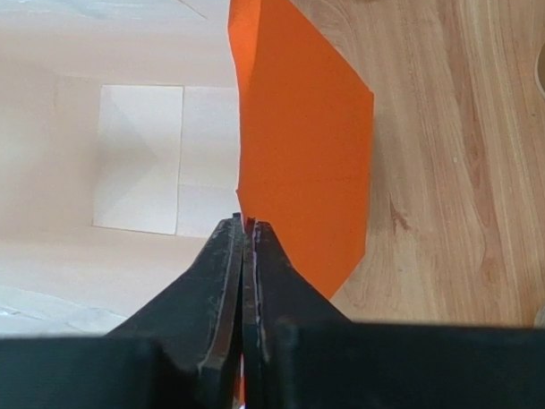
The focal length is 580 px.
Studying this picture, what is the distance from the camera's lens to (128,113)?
1.396 feet

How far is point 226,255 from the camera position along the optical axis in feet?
0.381

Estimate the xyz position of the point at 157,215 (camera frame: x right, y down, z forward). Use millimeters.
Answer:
(-87, 7, 430)

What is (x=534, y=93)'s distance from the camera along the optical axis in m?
0.427

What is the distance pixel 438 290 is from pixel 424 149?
4.08 inches

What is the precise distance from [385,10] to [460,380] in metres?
0.432

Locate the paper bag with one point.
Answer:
(302,128)

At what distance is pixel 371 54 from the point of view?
43.1cm

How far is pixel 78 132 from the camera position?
1.341ft

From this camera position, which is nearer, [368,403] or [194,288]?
[368,403]

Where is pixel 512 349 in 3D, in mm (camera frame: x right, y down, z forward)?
(14, 8, 35)

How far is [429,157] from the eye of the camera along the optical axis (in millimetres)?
431

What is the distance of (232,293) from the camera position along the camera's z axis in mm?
98

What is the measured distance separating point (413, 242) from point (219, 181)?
5.89 inches

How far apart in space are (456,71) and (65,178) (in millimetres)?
296

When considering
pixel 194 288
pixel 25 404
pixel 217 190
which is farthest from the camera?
pixel 217 190

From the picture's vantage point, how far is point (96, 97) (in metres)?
0.421

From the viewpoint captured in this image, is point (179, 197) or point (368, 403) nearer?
point (368, 403)
